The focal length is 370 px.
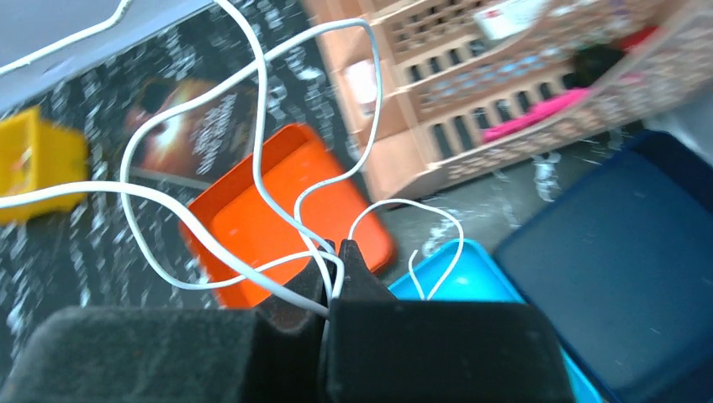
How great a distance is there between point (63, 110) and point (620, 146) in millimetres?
770

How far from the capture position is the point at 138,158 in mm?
500

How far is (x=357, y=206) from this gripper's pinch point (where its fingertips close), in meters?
0.271

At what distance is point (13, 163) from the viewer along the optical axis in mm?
568

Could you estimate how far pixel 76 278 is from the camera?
0.510 metres

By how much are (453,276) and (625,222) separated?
0.172 m

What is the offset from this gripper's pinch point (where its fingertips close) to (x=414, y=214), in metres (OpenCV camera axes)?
(0.072, -0.007, 0.255)

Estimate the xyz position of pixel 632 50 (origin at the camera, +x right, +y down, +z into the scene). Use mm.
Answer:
(265, -149, 346)

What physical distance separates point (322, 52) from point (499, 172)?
26.8cm

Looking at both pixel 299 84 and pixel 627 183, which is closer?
pixel 627 183

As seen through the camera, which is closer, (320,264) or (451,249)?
(320,264)

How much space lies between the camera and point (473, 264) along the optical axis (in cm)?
37.6

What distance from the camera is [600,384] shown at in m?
0.329

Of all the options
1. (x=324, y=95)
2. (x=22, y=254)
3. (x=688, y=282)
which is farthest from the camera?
(x=22, y=254)

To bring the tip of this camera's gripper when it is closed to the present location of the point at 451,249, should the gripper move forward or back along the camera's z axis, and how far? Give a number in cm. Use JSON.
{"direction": "forward", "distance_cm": 23.4}

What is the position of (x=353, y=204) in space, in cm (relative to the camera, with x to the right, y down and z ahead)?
(-0.4, -0.1, 42.1)

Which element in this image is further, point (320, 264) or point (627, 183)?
point (627, 183)

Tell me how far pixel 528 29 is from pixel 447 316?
347 millimetres

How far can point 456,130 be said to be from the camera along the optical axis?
407mm

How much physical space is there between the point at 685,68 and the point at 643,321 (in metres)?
0.219

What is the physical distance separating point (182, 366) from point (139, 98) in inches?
24.00

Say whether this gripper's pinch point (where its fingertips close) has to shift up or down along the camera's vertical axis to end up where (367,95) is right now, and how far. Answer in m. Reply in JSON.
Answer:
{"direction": "up", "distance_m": 0.130}

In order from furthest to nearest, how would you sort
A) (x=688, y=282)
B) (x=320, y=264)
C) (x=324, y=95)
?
(x=324, y=95) > (x=688, y=282) > (x=320, y=264)

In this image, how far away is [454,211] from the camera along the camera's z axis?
0.394 metres

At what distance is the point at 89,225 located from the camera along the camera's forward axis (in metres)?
0.521

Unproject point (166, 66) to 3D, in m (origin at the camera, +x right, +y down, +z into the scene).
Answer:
(-0.282, -0.205, 0.535)

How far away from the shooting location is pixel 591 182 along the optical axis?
1.187 feet
